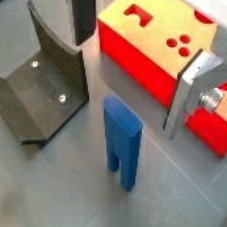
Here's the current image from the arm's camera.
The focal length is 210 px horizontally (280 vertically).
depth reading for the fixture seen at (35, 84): 316 millimeters
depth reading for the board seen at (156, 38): 290 millimeters
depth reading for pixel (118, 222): 234 millimeters
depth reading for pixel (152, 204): 241 millimeters
